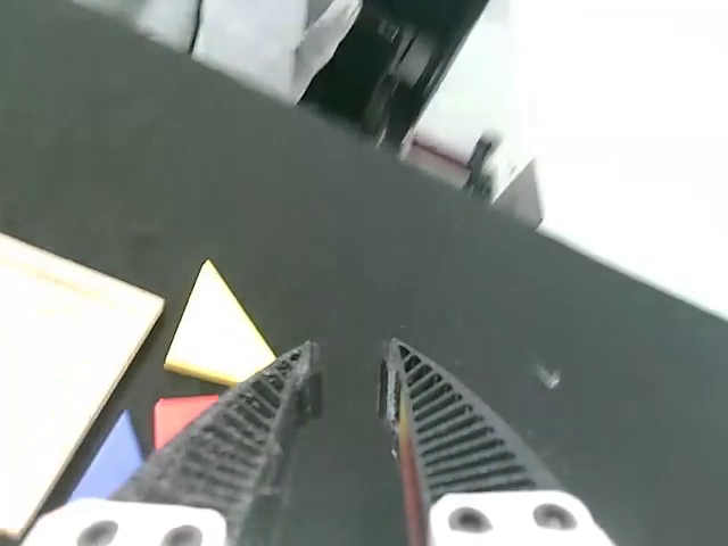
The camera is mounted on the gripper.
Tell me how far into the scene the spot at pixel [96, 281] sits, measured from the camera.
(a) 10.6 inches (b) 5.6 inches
(a) 10.6 inches

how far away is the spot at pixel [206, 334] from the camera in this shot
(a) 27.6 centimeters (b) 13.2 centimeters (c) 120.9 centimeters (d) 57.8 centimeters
(a) 27.6 centimeters

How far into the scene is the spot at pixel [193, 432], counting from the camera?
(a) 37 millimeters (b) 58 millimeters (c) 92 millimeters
(c) 92 millimeters

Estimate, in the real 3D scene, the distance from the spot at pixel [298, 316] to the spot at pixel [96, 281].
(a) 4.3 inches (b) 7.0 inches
(a) 4.3 inches

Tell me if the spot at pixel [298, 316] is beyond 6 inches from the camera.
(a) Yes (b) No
(a) Yes

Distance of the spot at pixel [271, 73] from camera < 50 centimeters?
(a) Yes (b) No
(b) No

